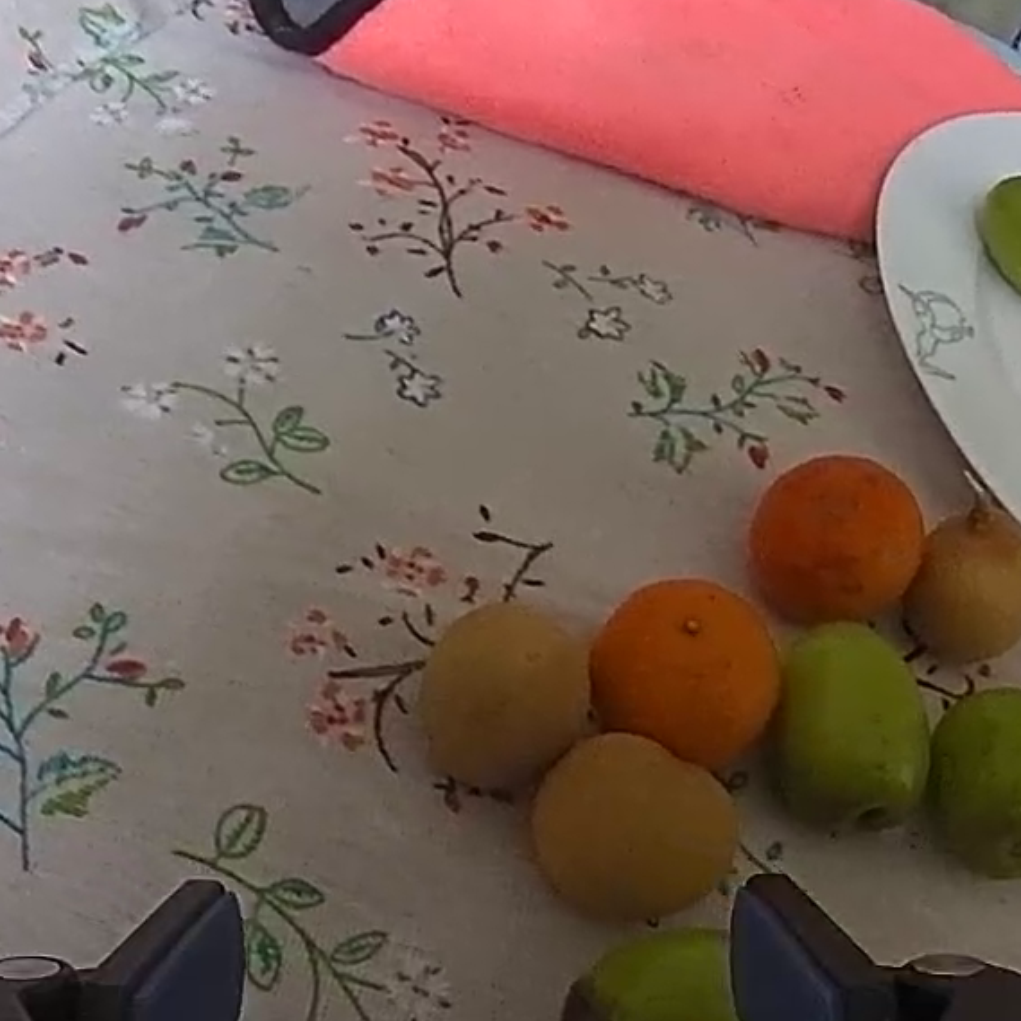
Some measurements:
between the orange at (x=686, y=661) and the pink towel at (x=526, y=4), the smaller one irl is the orange.
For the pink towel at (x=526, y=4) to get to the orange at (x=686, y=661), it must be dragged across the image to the right.
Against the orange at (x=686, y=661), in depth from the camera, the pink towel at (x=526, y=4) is farther.
